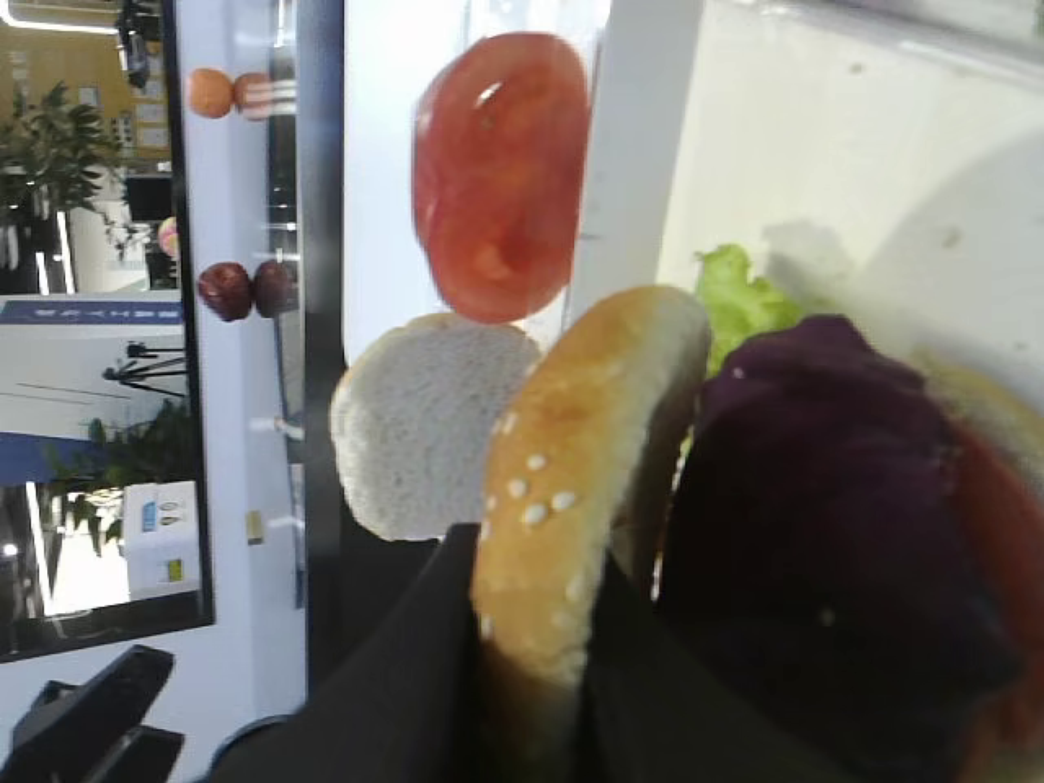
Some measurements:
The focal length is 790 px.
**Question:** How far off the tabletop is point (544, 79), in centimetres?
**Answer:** ~3.0 cm

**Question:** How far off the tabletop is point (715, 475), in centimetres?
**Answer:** ~5.3 cm

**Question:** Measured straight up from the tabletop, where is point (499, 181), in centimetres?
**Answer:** ~4.1 cm

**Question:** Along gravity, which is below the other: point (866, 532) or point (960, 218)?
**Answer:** Point (960, 218)

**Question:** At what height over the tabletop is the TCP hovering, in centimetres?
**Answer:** ~8.2 cm

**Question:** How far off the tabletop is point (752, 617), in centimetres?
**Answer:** ~5.3 cm

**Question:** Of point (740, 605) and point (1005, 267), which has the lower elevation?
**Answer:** Point (1005, 267)

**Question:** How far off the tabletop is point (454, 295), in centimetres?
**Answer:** ~5.2 cm

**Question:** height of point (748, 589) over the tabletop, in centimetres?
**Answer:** ~5.3 cm

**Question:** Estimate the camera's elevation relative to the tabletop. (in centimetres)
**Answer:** ~13.0 cm

